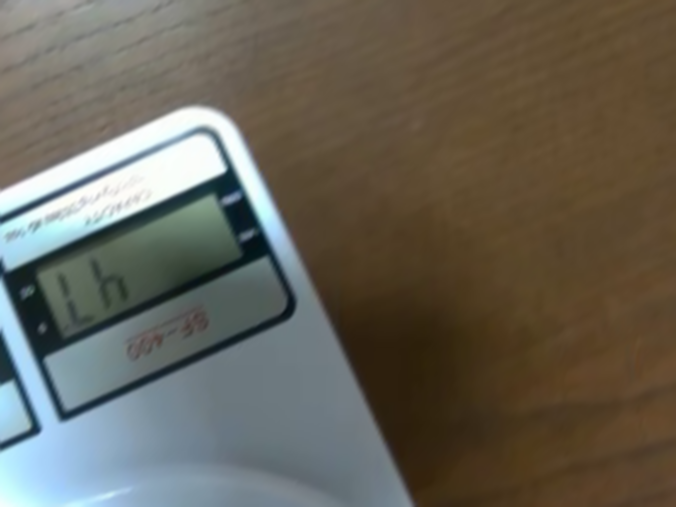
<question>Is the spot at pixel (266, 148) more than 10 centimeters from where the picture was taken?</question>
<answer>yes</answer>
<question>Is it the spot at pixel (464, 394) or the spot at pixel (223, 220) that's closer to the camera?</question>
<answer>The closer one is the spot at pixel (223, 220).</answer>
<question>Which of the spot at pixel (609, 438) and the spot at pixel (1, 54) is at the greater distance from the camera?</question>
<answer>It would be the spot at pixel (609, 438).</answer>
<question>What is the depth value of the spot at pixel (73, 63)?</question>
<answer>Somewhere near 20.9 centimeters.</answer>
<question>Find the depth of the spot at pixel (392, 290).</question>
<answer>The camera is 23.1 centimeters from the spot at pixel (392, 290).</answer>
